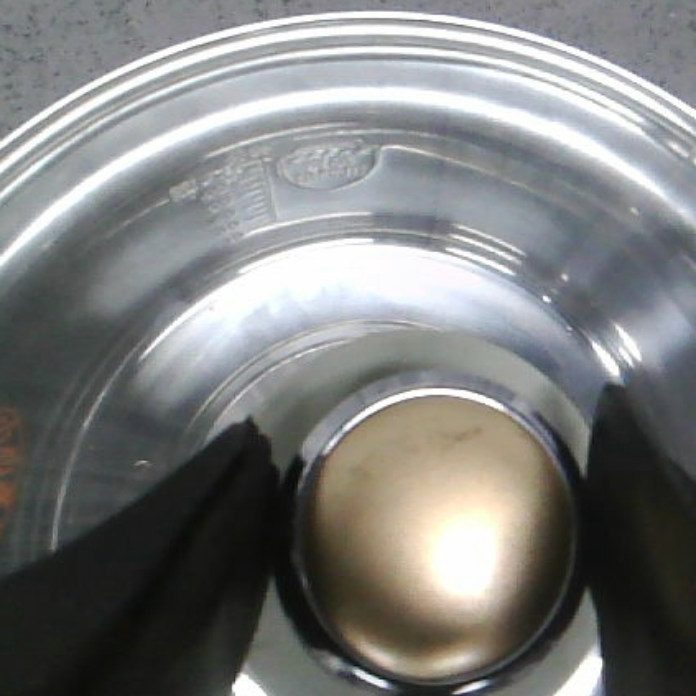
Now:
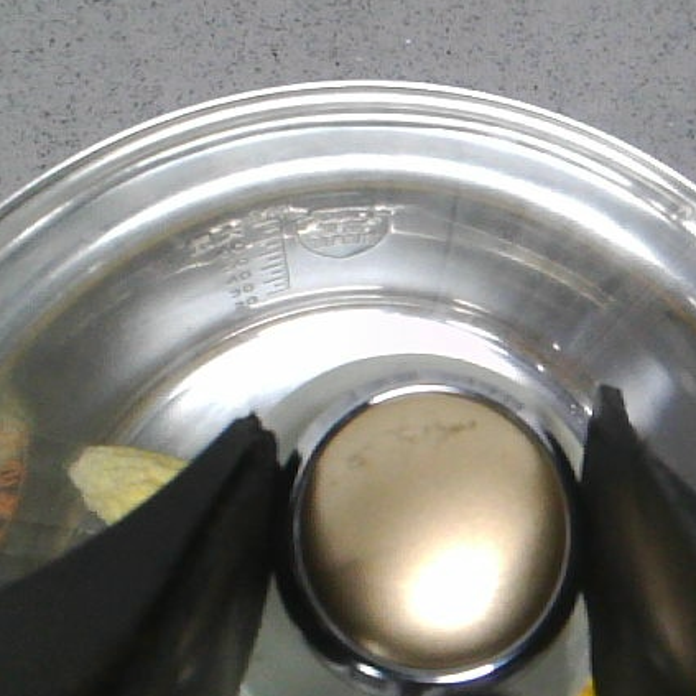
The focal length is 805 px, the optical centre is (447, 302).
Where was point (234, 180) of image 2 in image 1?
[214, 123]
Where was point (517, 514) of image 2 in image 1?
[522, 525]
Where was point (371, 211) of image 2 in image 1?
[358, 143]
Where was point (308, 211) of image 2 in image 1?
[291, 146]
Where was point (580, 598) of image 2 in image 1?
[585, 594]
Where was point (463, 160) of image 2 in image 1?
[455, 92]
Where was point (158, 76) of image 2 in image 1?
out of view
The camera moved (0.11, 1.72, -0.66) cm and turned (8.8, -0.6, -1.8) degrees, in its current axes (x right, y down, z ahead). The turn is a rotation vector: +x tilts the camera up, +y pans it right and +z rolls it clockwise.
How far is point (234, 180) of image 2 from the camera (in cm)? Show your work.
Match in image 1: (214, 123)
Lens distortion: small
Without the rotation = (214, 123) rotated by (-8.8, 0.6, 1.8) degrees = (232, 243)
Shift in y = 243 - 180 = 63 px
Pixels from centre = 243 - 302 = -59 px
Depth = (focal length * move down - pixels from centre * move ahead) / shift = (805 * 1.72 - (-59) * (-0.66)) / 63 = (1384.6 - 38.94) / 63 = 1345.66 / 63 = 21.4 cm
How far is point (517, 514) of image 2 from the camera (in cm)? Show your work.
Match in image 1: (522, 525)
Lens distortion: small
Without the rotation = (522, 525) rotated by (-8.8, 0.6, 1.8) degrees = (526, 668)
Shift in y = 668 - 514 = 154 px
Pixels from centre = 668 - 302 = 366 px
Depth = (focal length * move down - pixels from centre * move ahead) / shift = (805 * 1.72 - 366 * (-0.66)) / 154 = (1384.6 - (-241.56)) / 154 = 1626.16 / 154 = 10.6 cm
